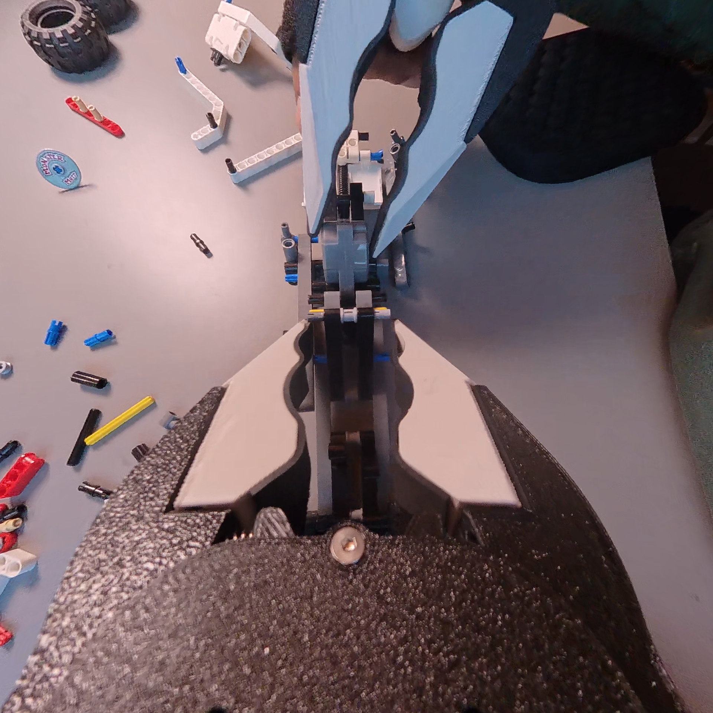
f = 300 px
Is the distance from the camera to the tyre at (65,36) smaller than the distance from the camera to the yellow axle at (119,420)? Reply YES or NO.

NO

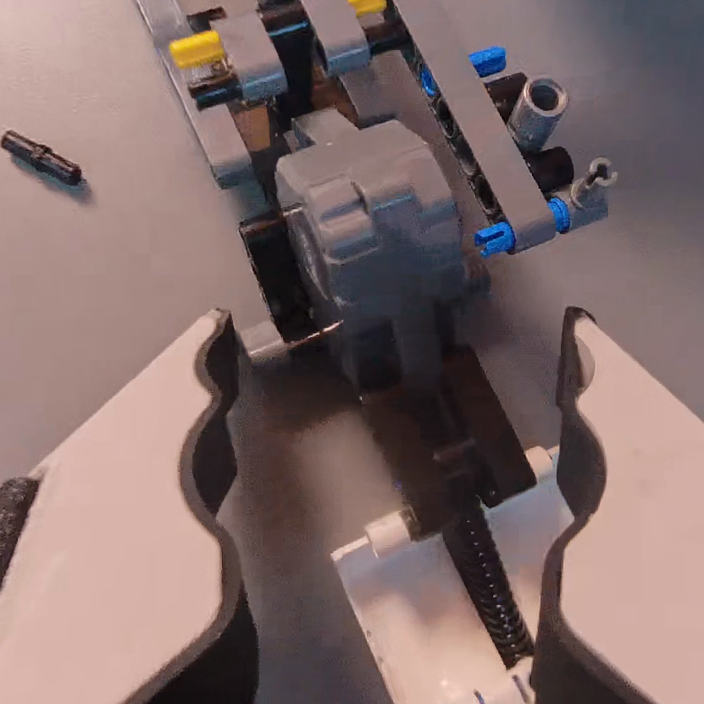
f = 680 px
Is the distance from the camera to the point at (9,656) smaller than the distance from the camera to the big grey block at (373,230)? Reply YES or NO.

YES

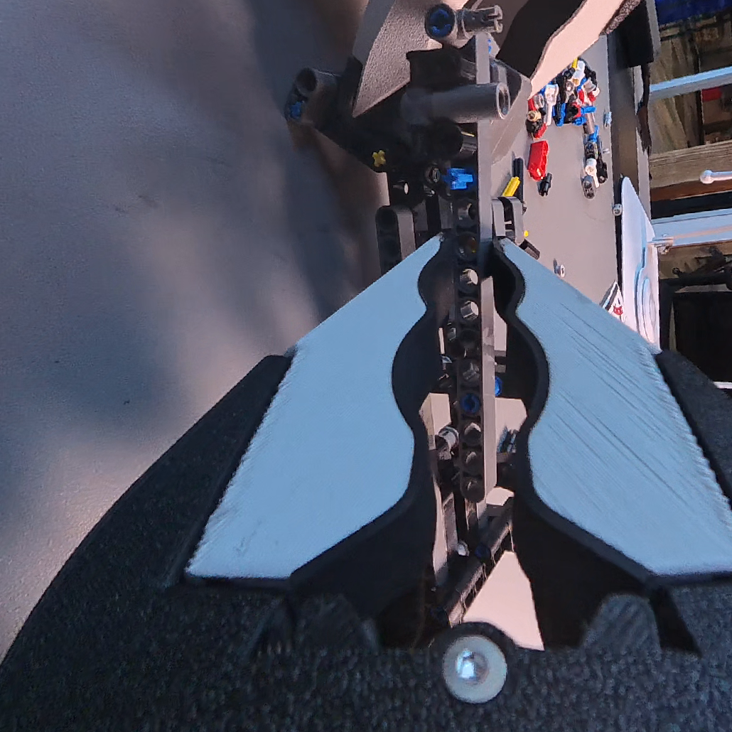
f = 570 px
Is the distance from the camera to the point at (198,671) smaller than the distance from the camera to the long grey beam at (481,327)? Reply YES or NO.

YES

